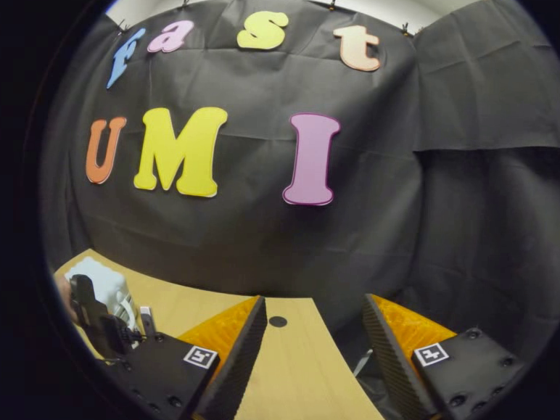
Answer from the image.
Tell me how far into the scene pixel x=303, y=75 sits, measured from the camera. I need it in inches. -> 26.5 in
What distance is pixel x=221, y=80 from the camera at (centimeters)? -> 65.2 cm
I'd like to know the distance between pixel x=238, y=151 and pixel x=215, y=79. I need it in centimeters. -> 29.8 cm
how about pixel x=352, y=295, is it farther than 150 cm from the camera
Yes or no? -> no
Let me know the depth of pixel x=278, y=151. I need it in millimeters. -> 696 mm
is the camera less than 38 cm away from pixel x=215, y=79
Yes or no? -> no
